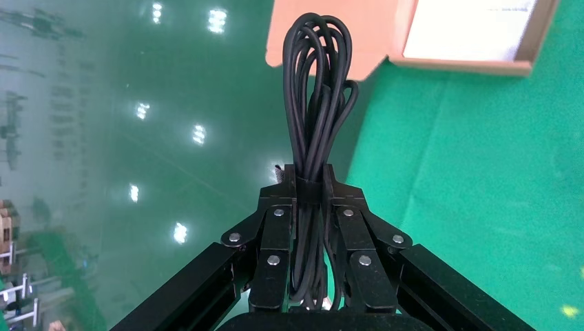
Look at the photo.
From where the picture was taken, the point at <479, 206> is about 43.0 cm away.
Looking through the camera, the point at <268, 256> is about 9.6 cm away.
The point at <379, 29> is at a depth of 44.9 cm.
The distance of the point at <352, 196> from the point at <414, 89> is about 39.6 cm.
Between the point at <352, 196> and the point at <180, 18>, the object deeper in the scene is the point at <180, 18>.
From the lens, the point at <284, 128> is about 61.4 cm away.
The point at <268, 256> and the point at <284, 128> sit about 52.9 cm from each other.
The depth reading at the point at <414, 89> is 46.8 cm.
